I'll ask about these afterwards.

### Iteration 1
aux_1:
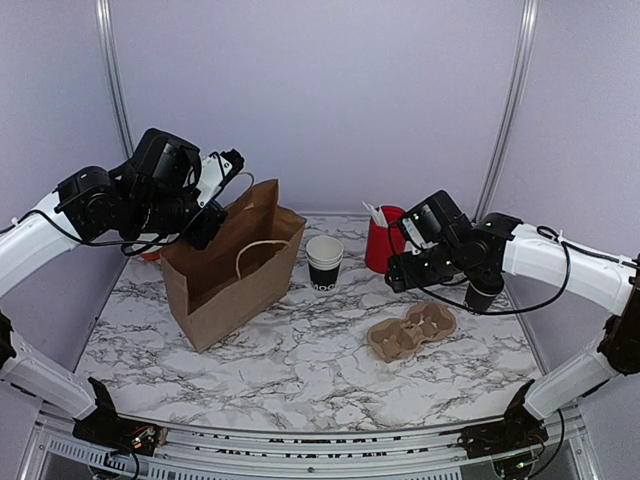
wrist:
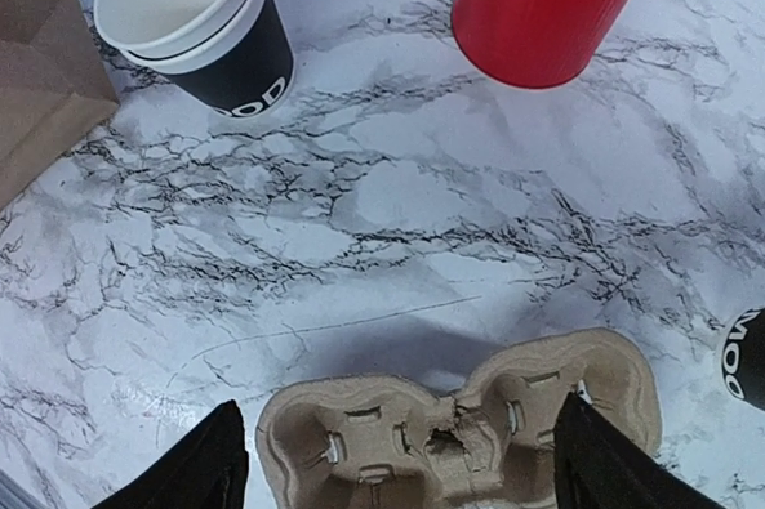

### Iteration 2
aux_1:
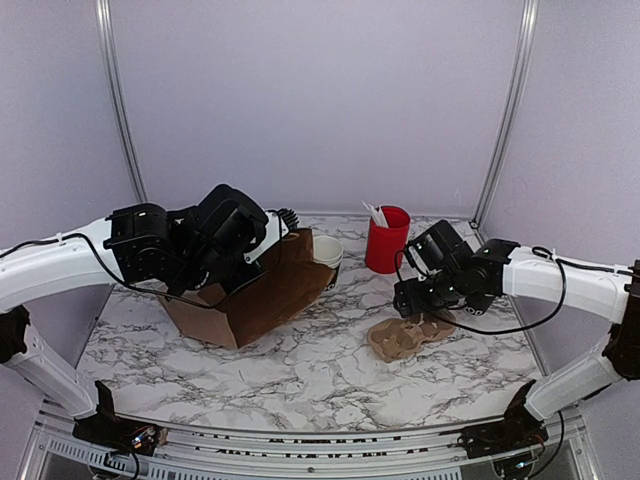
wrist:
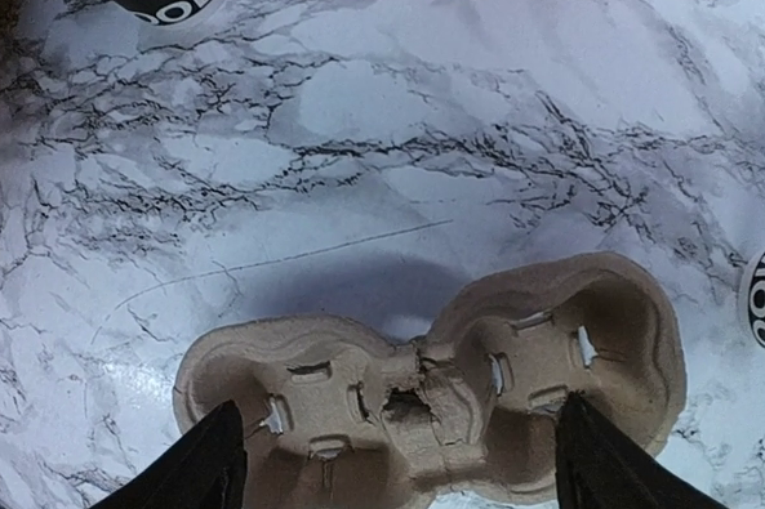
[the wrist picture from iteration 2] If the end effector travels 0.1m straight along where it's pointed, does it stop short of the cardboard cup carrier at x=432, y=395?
no
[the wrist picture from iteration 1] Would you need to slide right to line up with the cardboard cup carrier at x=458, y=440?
yes
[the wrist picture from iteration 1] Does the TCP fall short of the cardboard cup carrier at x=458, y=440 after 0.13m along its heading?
no
